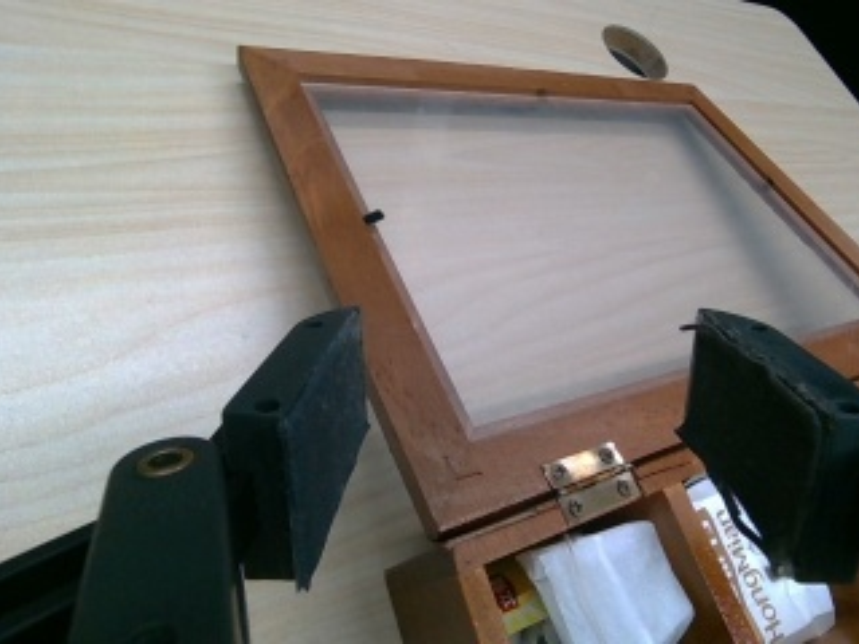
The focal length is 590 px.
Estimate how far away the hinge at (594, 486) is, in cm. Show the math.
Real span: about 1.6 cm
Edge pixels: (580, 450), (604, 510)
Span in the image = sqrt((604 - 580)^2 + (510 - 450)^2) = 65 px
Depth = focal length * real span / span in the image = 590 * 1.6 / 65 = 14.5 cm
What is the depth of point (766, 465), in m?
0.079
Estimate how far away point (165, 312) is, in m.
0.173
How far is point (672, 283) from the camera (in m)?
0.273
